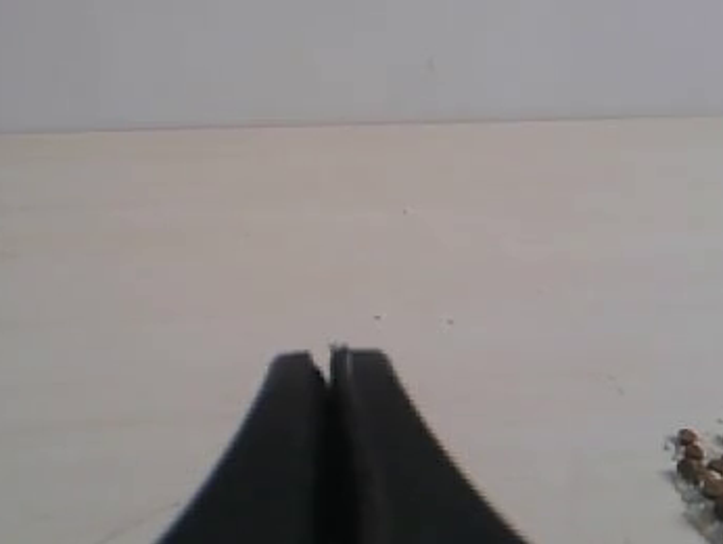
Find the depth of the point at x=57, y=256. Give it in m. Approximately 0.547 m.
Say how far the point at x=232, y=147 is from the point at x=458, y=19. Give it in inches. Approximately 6.9 in.
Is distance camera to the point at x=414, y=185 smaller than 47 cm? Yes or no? No.
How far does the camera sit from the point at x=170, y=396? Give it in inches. Approximately 18.2 in.
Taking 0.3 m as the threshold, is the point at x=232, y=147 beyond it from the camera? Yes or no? Yes.
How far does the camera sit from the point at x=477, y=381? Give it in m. Approximately 0.491 m.
